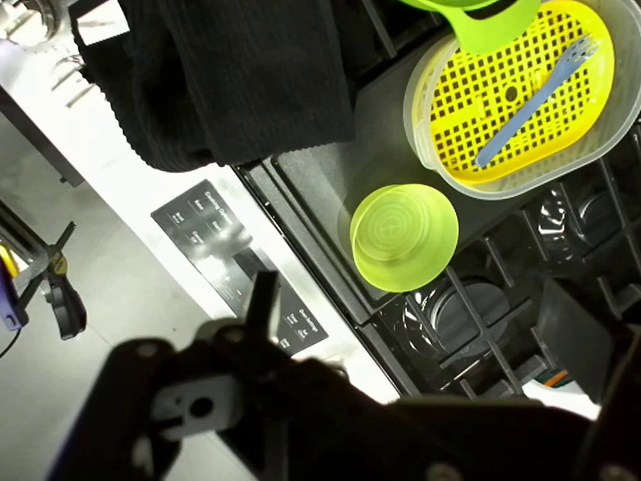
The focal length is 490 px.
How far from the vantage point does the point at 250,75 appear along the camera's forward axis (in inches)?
14.66

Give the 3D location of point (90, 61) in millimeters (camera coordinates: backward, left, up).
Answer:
(-417, 195, 152)

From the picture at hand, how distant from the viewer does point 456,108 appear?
495mm

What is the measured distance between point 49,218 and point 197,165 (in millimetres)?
1165

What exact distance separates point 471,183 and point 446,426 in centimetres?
45.9

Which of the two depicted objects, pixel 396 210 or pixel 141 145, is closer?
pixel 141 145

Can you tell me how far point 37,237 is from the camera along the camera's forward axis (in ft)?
1.857

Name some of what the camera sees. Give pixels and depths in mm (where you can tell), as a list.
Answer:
- clear container (633,110)
- lime cup (404,234): 552 mm
- yellow strainer (457,115): 500 mm
- black cloth (244,80): 373 mm

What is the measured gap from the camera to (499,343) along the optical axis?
69.9 cm

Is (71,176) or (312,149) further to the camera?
(71,176)

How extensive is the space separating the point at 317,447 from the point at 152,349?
0.044 meters

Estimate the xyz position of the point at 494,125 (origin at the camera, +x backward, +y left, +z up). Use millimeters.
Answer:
(-519, -185, 122)

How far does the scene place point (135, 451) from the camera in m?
0.080

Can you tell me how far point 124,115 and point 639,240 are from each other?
681 millimetres

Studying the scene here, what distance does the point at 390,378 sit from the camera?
664 mm

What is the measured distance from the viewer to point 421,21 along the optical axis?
1.575 ft

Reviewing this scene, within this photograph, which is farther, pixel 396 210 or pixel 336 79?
pixel 396 210

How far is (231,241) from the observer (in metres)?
0.536
